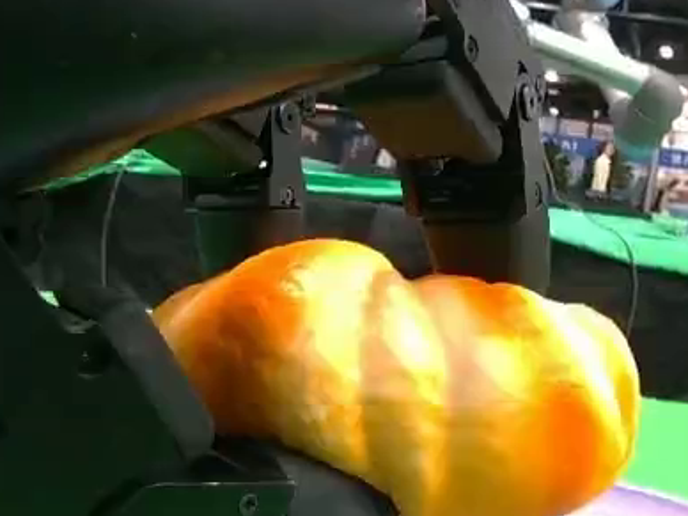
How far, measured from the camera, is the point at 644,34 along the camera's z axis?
5.738 m

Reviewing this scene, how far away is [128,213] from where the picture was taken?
107.6 centimetres

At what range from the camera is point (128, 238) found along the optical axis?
1081 millimetres

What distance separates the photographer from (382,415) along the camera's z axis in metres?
0.109

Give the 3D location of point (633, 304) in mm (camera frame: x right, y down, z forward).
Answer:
(371, 60, 859)

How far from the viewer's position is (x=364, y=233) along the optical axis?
954 mm

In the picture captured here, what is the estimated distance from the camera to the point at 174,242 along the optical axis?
1.063 metres

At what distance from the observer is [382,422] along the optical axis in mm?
109

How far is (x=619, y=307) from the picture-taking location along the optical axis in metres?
0.872

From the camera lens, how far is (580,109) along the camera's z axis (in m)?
5.049
